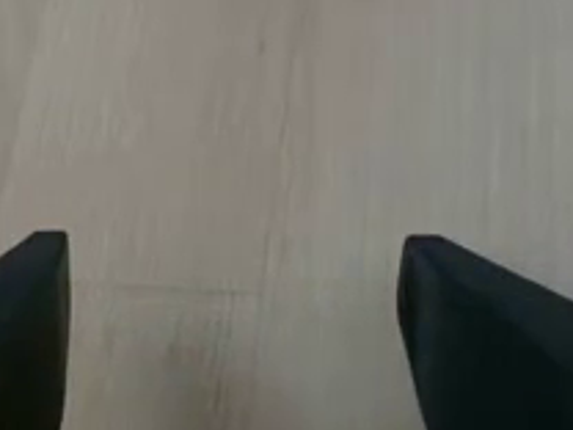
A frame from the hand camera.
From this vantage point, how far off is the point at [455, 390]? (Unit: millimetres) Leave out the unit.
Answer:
95
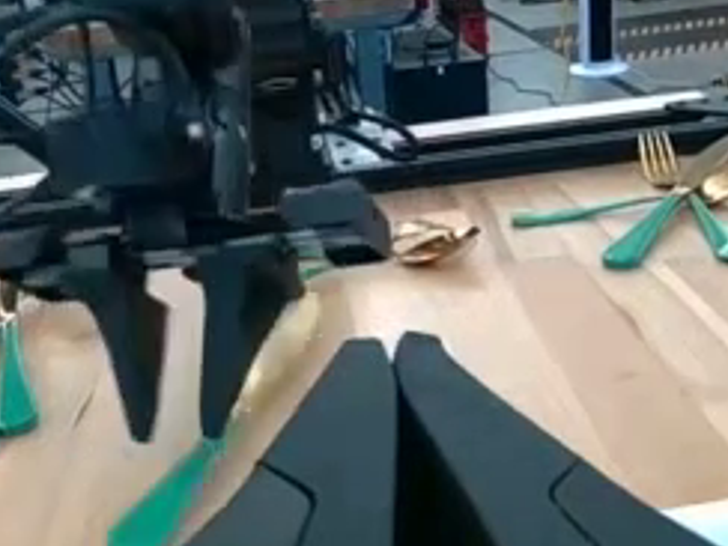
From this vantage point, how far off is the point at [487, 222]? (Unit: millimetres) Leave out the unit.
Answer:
666
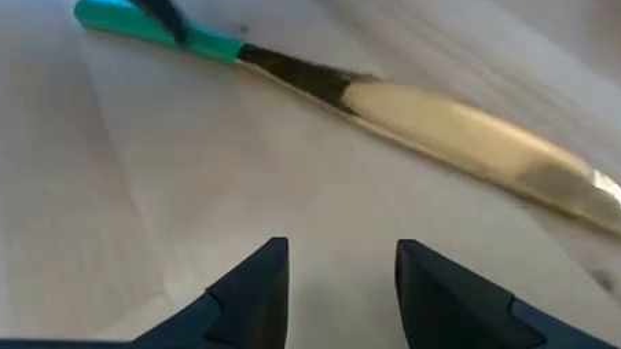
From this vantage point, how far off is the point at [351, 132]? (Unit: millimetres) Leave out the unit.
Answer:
144
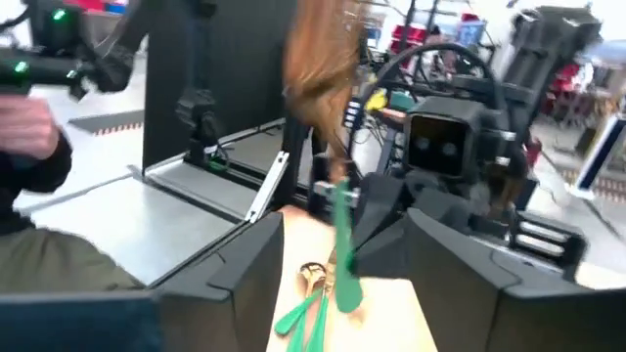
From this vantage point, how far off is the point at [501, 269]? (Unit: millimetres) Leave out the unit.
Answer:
66
